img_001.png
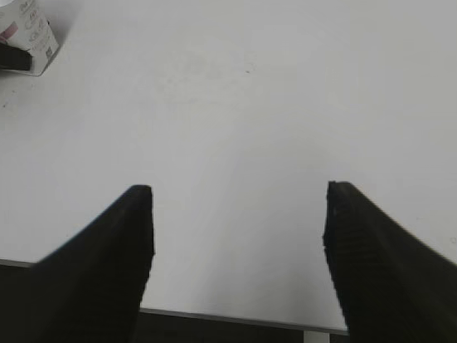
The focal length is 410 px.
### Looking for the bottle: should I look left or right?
left

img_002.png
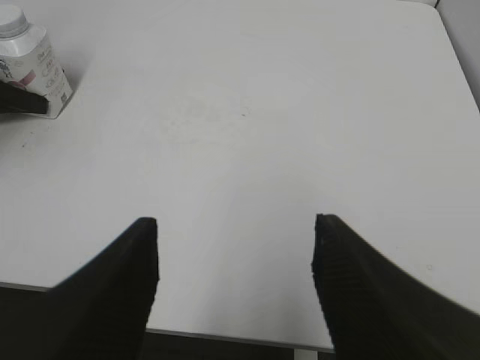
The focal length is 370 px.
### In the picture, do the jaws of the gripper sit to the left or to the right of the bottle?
right

